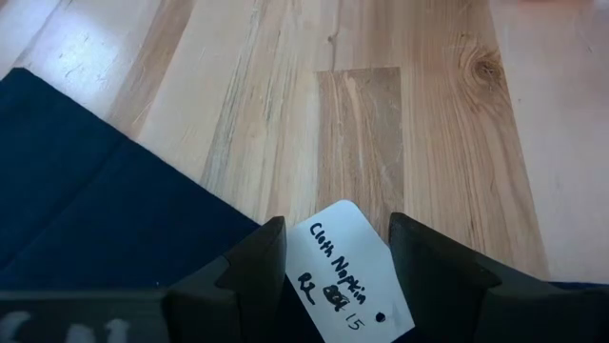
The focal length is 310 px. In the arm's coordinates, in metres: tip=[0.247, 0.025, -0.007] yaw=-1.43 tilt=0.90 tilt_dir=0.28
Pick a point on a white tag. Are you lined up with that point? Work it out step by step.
White tag: at (347, 272)
Where the gripper would land if it went straight down: (337, 231)
Error right in the picture ≈ 0.003 m
Error up in the picture ≈ -0.016 m
Picture right, in the arm's axes = (cos(yaw), sin(yaw)) = (cos(-1.43), sin(-1.43)) = (0.140, -0.990)
Picture up, in the arm's axes = (-sin(yaw), cos(yaw)) = (0.990, 0.140)
Move = error right · picture right + error up · picture up = 0.003 · (0.140, -0.990) + (-0.016) · (0.990, 0.140) = (-0.015, -0.005) m
New position = tip + move = (0.247, 0.025) + (-0.015, -0.005) = (0.232, 0.020) m
Length of the move = √((-0.015)² + (-0.005)²) = 0.016 m
Lined up (within 0.02 m)? 0.016 < 0.02, so yes
